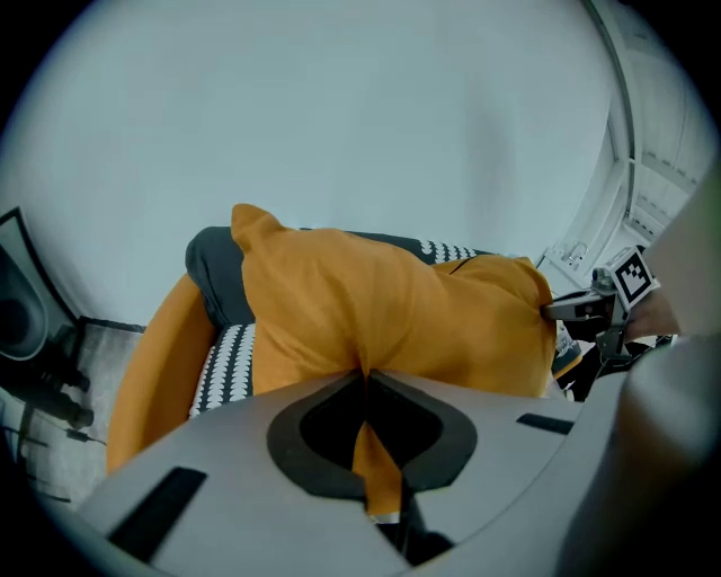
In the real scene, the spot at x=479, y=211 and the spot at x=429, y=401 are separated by 74.9 centimeters, point to point.
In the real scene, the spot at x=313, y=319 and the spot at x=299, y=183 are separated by 42.2 centimeters, point to point.
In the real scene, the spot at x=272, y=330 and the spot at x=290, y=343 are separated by 1.8 centimeters, point to point.
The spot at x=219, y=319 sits 44.5 centimeters from the camera.
